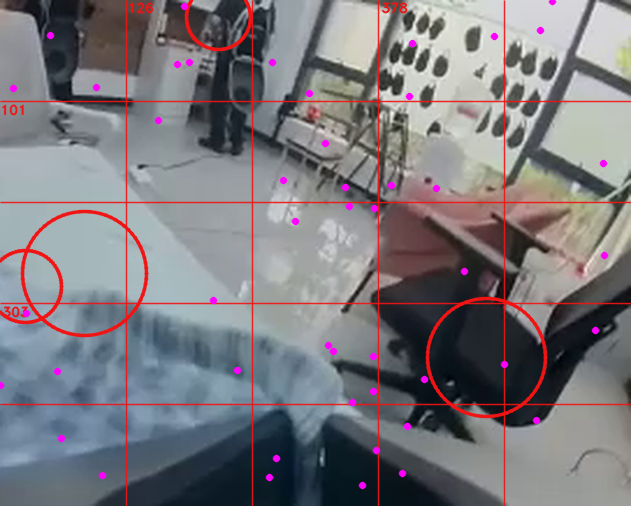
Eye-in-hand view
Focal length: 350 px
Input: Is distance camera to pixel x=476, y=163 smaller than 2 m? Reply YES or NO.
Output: NO
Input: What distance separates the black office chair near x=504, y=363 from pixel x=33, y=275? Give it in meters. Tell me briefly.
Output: About 1.05 m.
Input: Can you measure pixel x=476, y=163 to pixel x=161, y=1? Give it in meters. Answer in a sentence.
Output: They're about 3.55 m apart.
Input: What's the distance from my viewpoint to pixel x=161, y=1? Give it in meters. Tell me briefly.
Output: Maybe 2.95 m.
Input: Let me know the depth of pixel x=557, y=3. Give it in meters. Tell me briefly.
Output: About 2.22 m from the camera.
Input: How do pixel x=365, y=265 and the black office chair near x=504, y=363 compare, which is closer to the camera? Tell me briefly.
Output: The black office chair near x=504, y=363, it seems.
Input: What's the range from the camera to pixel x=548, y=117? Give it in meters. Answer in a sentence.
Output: That's 2.54 m.
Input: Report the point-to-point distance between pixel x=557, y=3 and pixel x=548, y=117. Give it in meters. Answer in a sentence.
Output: I get 1.02 m.
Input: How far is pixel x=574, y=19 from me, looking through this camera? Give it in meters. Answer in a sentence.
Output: That's 2.19 m.
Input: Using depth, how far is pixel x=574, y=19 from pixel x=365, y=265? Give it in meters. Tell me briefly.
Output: Roughly 2.75 m.
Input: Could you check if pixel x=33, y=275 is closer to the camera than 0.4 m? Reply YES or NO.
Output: YES
